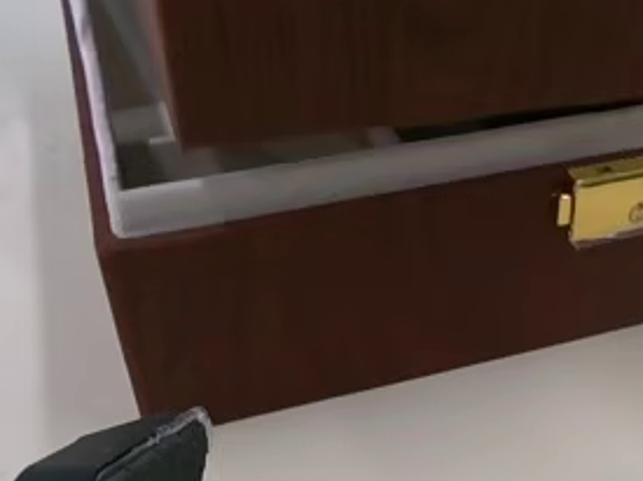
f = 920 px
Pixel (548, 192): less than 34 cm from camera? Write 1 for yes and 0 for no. 1
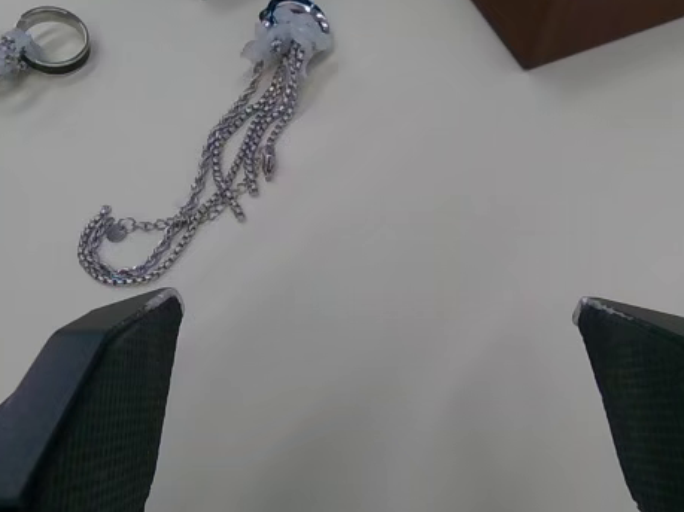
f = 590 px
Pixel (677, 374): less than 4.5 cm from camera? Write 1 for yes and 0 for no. 0
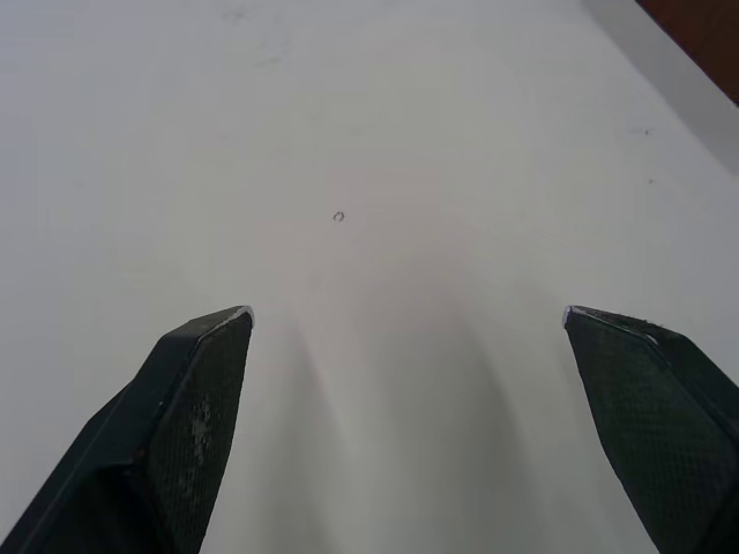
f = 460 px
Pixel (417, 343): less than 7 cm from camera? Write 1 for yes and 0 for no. 0
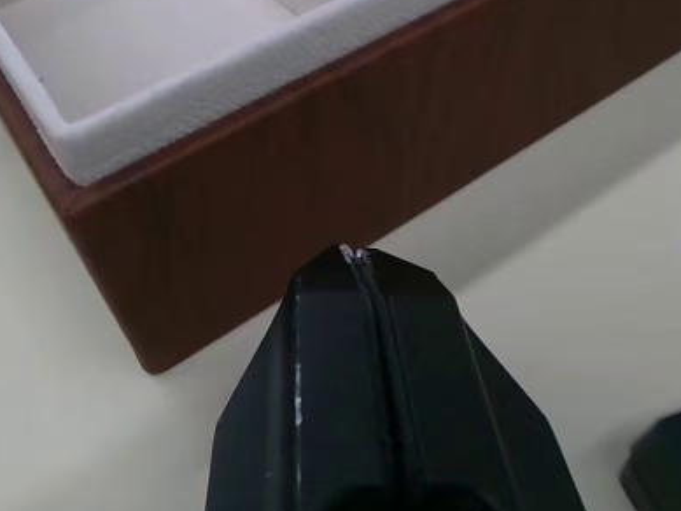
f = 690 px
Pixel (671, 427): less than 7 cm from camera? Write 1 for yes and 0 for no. 0
